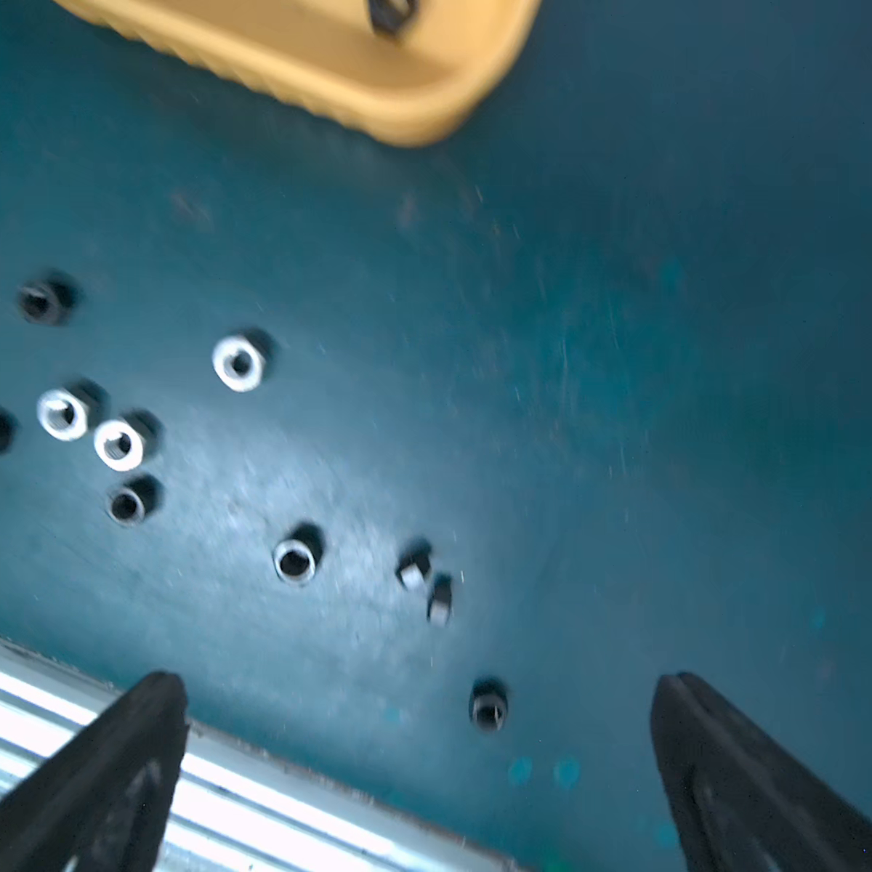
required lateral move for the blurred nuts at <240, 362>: Left
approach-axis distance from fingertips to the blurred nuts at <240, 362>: 19 cm
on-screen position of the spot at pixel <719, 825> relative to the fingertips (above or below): Below
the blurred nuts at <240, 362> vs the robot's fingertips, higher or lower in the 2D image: Higher
